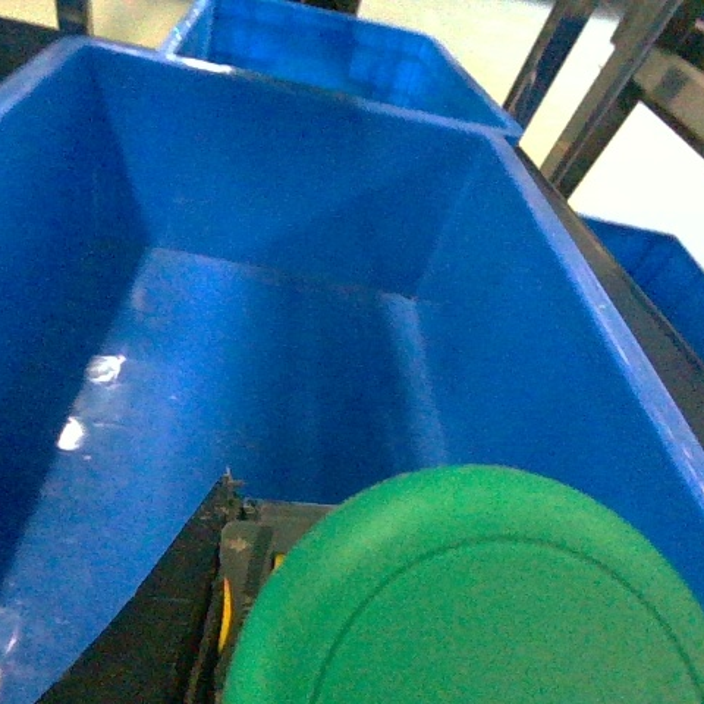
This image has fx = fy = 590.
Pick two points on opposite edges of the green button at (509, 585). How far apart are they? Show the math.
Actual size ≈ 4.7 cm
Edge pixels: (264, 585), (685, 585)
Size in pixels = 685 − 264 = 421 px
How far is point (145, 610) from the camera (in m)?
0.07
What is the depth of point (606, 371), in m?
0.28
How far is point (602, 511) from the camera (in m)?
0.07
